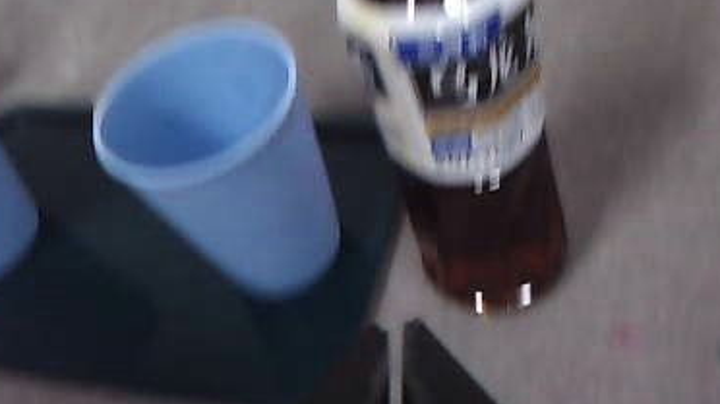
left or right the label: right
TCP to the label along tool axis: 0.148 meters
